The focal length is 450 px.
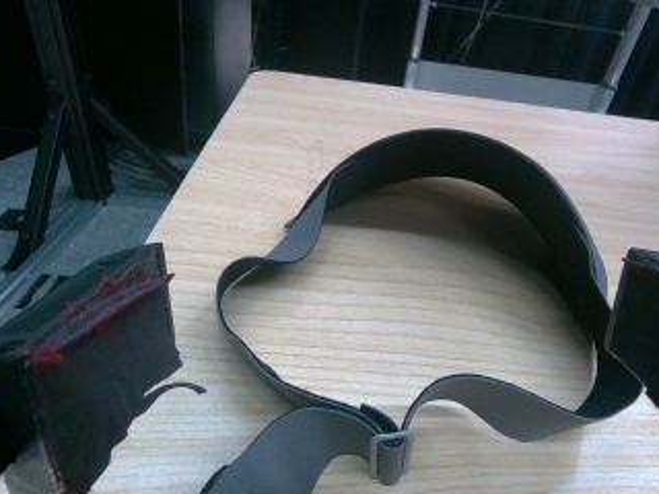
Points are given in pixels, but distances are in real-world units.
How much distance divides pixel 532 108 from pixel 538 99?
1.389 m

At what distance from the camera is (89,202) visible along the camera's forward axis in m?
1.365

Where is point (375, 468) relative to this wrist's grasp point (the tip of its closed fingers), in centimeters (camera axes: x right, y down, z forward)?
(-0.1, 5.8, 1.8)

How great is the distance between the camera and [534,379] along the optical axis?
7.02 inches

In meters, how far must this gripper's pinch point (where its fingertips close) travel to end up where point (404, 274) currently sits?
0.115

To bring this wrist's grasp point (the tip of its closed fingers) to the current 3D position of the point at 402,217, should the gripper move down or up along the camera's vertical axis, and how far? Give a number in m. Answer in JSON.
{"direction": "up", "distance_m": 0.026}

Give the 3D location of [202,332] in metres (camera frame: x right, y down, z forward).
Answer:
(-0.051, 0.035, 0.184)

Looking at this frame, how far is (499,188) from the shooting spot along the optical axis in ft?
0.732

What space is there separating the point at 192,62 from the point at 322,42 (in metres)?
0.489

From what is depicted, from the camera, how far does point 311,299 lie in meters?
0.205

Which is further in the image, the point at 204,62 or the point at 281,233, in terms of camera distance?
the point at 204,62

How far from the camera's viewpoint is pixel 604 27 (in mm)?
1814

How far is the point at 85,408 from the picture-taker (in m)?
0.062

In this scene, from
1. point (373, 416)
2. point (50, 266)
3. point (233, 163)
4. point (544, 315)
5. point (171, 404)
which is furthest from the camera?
point (50, 266)

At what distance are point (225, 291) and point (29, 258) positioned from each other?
116.4 centimetres

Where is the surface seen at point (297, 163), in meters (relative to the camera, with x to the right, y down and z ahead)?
(-0.022, -0.059, 0.319)

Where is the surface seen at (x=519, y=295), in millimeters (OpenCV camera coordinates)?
(96, 24, 221)

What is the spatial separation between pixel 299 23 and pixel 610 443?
6.153 ft

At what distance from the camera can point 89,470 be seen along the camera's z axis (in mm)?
64

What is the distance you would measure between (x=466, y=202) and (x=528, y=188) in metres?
0.091

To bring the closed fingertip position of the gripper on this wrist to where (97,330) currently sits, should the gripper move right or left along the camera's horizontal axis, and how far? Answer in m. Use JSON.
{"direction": "left", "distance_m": 0.047}

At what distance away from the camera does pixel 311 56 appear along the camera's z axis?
1753 millimetres

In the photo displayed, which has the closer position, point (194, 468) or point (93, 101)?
point (194, 468)

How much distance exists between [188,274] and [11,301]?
1.017 m

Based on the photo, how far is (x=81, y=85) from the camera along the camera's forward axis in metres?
1.185

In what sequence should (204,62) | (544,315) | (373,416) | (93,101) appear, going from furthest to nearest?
1. (204,62)
2. (93,101)
3. (544,315)
4. (373,416)
